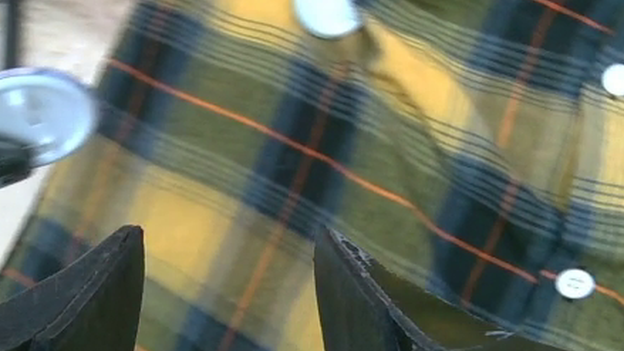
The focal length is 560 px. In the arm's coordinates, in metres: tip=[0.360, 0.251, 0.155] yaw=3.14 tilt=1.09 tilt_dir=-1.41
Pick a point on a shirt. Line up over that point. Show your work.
Shirt: at (481, 134)
Spot straight below the gripper: (310, 256)
Gap right in the image ≈ 0.077 m
Gap up in the image ≈ 0.047 m
Image right, in the arm's axes = (cos(yaw), sin(yaw)) = (cos(3.14), sin(3.14)) = (-1.000, 0.002)
Image up, in the arm's axes = (-sin(yaw), cos(yaw)) = (-0.002, -1.000)
Move = gap right × image right + gap up × image up = 0.077 × (-1.000, 0.002) + 0.047 × (-0.002, -1.000) = (-0.077, -0.047) m
New position = tip + move = (0.360, 0.251) + (-0.077, -0.047) = (0.283, 0.204) m
Length of the move = √((-0.077)² + (-0.047)²) = 0.090 m
Lined up before the move (within 0.02 m)? 0.090 ≥ 0.02, so no
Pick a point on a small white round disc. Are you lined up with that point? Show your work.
Small white round disc: at (329, 13)
Spot straight below the gripper: (310, 256)
Gap right in the image ≈ 0.017 m
Gap up in the image ≈ 0.111 m
Image right, in the arm's axes = (cos(yaw), sin(yaw)) = (cos(3.14), sin(3.14)) = (-1.000, 0.002)
Image up, in the arm's axes = (-sin(yaw), cos(yaw)) = (-0.002, -1.000)
Move = gap right × image right + gap up × image up = 0.017 × (-1.000, 0.002) + 0.111 × (-0.002, -1.000) = (-0.017, -0.111) m
New position = tip + move = (0.360, 0.251) + (-0.017, -0.111) = (0.343, 0.140) m
Length of the move = √((-0.017)² + (-0.111)²) = 0.112 m
Lined up (within 0.02 m)? 0.112 ≥ 0.02, so no
